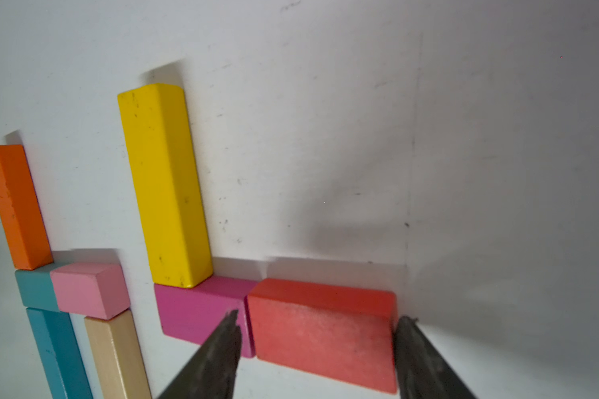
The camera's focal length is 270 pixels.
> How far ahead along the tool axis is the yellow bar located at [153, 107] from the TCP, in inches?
Around 2.3in to go.
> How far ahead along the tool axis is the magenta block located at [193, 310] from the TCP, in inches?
Around 1.1in to go.
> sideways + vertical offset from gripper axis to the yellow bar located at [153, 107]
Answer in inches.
In the gripper frame, pointing the fingers straight at the yellow bar located at [153, 107] calls for a shift of 2.9in to the left and 2.4in up.
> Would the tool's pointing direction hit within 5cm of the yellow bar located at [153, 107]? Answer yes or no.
no
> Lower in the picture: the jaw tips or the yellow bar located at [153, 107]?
The jaw tips are lower in the picture.
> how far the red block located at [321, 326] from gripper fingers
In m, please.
0.006m from the fingertips.
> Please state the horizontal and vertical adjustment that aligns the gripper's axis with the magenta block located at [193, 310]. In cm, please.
The sideways and vertical offset from the gripper's axis to the magenta block located at [193, 310] is 6.2cm to the left and 2.5cm down.
